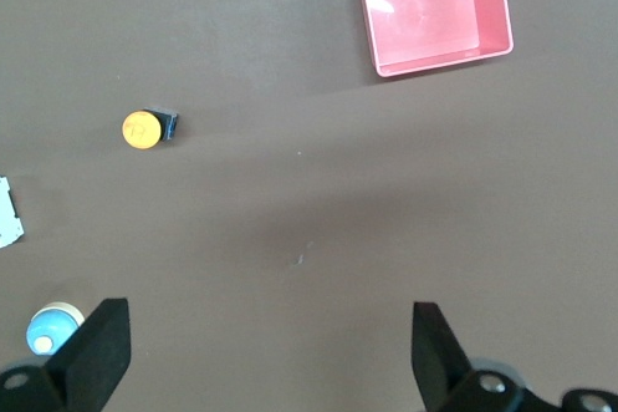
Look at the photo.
**Question:** Planning a pinch grasp on the yellow button at (139,127): how wide is it?
A: 3.8 cm
B: 1.9 cm
C: 0.9 cm
**Answer:** A

**Question:** how far away is the yellow button at (139,127) from the camera in this shot
A: 49.3 cm
B: 23.6 cm
**Answer:** A

